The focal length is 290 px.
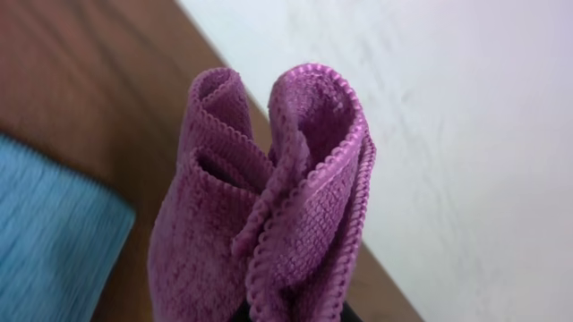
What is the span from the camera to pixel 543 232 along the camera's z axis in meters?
0.454

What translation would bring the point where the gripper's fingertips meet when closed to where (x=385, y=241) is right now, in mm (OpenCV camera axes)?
(183, 116, 453)

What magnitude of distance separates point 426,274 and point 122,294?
567 millimetres

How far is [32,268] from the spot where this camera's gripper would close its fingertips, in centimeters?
14.3

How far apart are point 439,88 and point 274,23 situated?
215mm

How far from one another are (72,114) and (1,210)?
0.095 meters

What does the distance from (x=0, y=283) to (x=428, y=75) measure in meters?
0.403

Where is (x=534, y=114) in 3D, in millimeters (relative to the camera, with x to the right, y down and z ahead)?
(296, -57, 347)

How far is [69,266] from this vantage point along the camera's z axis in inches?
6.38

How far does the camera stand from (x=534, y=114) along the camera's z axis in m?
0.347

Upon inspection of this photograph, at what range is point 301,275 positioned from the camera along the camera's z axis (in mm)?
76

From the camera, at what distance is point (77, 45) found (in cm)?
23.1

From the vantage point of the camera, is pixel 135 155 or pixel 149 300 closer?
pixel 149 300

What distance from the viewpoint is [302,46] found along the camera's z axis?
357mm

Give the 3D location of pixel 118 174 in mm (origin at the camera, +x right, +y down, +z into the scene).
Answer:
(-136, 10, 231)

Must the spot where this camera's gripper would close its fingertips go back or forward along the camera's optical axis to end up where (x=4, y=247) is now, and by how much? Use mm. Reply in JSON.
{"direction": "forward", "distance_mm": 47}

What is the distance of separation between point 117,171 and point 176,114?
84 mm

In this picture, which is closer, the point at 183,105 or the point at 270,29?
the point at 183,105

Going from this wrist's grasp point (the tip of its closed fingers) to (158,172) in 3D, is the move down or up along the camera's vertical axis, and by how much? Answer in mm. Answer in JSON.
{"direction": "up", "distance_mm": 25}

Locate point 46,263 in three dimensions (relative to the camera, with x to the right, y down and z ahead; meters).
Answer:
(-0.130, 0.054, 0.154)

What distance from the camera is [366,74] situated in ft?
1.186

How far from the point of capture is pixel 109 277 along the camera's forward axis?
0.209 metres

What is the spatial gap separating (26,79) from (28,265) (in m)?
0.131

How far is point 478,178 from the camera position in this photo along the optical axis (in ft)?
1.376

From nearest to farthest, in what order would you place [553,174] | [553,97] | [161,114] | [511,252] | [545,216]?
[161,114], [553,97], [553,174], [545,216], [511,252]

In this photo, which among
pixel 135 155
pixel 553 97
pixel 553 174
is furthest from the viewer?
pixel 553 174

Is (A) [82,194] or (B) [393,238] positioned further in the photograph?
(B) [393,238]
